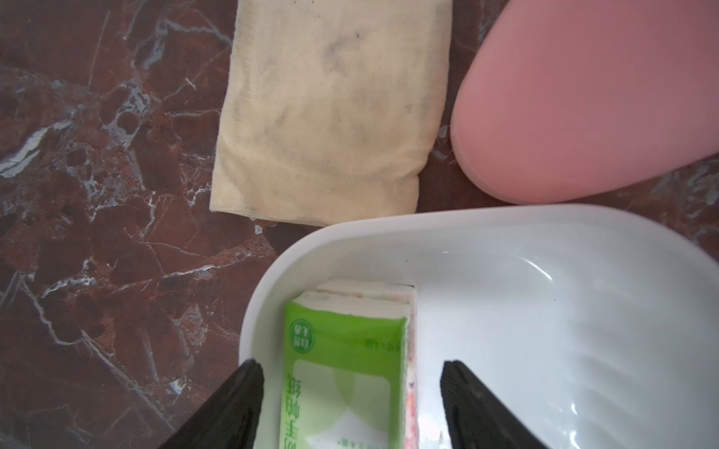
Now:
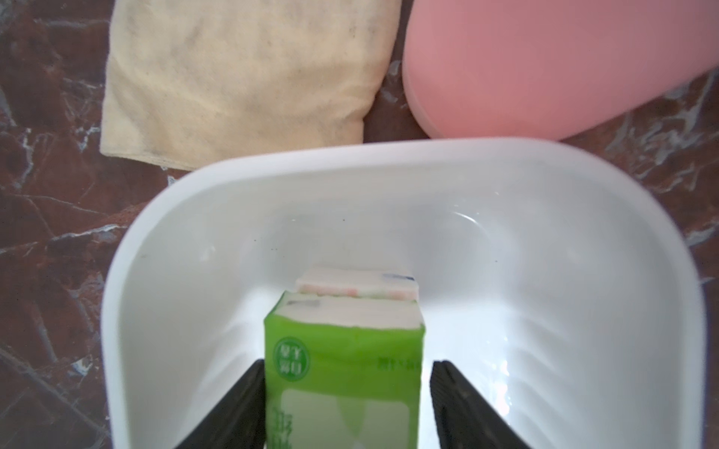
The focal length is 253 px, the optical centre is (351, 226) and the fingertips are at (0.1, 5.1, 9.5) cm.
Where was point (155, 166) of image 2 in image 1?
[245, 217]
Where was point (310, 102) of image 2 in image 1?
[373, 164]
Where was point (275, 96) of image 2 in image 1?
[344, 160]
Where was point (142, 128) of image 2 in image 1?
[243, 190]
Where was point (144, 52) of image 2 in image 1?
[244, 132]
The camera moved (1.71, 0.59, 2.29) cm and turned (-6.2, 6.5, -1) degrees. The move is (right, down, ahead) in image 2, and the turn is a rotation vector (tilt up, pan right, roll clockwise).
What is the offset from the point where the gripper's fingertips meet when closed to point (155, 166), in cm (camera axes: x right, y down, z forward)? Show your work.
In image 1: (245, 217)
Lens distortion: small
Without the rotation = (245, 217) rotated by (6.2, -6.5, 1) degrees = (208, 186)
Shift in x = 208 - 155 = 53 px
Pixels from centre = 208 - 351 = -143 px
Depth = (focal length * move right - pixels from centre * move ahead) / shift = (253 * 1.71 - (-143) * 2.29) / 53 = (432.63 - (-327.47)) / 53 = 760.1 / 53 = 14.3 cm
Right of the camera ~ -11.1 cm
Down from the camera ~ -3.1 cm
Offset = (right, down, depth) - fingertips = (-11.1, -3.1, 14.3) - (0.1, 5.1, 9.5) = (-11.2, -8.2, 4.8) cm
Between the fingers? no
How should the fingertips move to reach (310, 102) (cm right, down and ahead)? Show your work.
In image 1: (373, 164)
Lens distortion: small
Without the rotation = (373, 164) rotated by (6.2, -6.5, 1) degrees = (346, 134)
Shift in x = 346 - 310 = 36 px
Pixels from centre = 346 - 351 = -5 px
Depth = (focal length * move right - pixels from centre * move ahead) / shift = (253 * 1.71 - (-5) * 2.29) / 36 = (432.63 - (-11.45)) / 36 = 444.08 / 36 = 12.3 cm
Right of the camera ~ -2.0 cm
Down from the camera ~ -5.6 cm
Offset = (right, down, depth) - fingertips = (-2.0, -5.6, 12.3) - (0.1, 5.1, 9.5) = (-2.1, -10.7, 2.8) cm
Between the fingers? no
